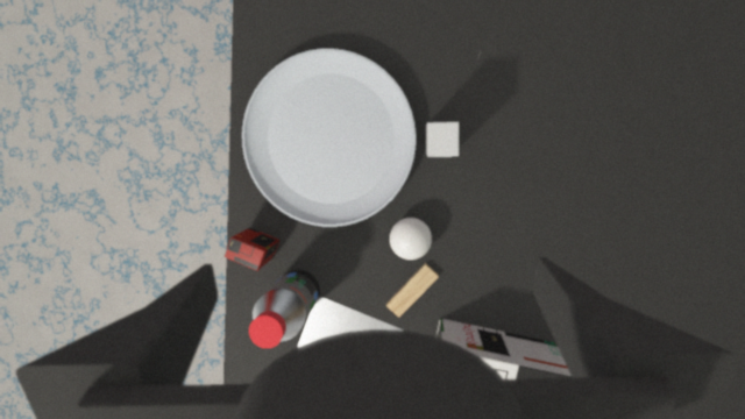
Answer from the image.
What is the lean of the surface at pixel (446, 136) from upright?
90°
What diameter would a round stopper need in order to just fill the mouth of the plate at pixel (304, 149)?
17.5 cm
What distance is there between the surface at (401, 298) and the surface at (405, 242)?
7.7 cm
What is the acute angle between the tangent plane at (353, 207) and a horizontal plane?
28°
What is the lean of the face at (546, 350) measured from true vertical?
0°
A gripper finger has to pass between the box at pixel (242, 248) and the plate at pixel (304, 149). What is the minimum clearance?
3.5 cm
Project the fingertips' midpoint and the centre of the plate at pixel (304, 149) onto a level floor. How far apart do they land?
9.1 cm
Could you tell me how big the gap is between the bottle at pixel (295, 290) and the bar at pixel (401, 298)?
7.5 cm
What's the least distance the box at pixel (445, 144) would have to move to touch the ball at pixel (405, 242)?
6.6 cm
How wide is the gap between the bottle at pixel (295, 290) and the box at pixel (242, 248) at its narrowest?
2.1 cm
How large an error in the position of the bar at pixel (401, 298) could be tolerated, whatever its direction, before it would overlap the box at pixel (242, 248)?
13.6 cm
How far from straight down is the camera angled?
10°
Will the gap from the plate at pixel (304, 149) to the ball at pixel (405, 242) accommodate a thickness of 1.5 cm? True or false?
True
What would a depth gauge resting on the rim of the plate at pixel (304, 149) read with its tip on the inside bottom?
1.6 cm
